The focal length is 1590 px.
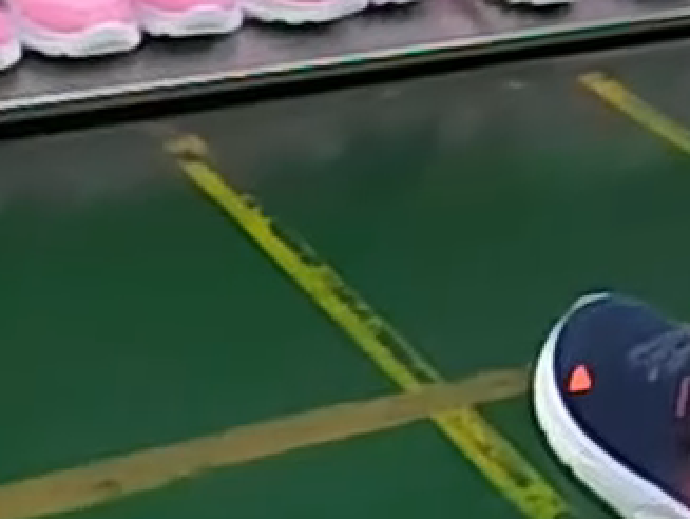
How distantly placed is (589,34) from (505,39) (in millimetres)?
116

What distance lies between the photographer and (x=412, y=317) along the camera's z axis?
1289 mm

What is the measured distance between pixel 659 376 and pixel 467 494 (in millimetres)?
111

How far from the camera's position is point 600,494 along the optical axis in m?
0.794

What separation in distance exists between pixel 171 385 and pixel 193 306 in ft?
0.195

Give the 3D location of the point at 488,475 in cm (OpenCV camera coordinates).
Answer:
(7.3, 11.0, 80.7)

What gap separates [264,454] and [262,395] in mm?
181

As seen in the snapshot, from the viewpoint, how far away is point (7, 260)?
107.2 centimetres

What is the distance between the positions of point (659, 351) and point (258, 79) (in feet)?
1.707

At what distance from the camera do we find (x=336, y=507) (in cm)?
77.3

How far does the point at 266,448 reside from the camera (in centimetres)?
80.6

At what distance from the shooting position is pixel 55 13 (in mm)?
1151

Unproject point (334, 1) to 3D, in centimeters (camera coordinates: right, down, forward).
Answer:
(-0.8, -19.3, 120.3)

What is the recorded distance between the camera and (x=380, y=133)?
4.241 feet

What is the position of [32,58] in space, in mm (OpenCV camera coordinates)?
(-219, -141, 1124)

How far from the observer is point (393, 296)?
131.0cm

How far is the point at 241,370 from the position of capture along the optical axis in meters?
0.990
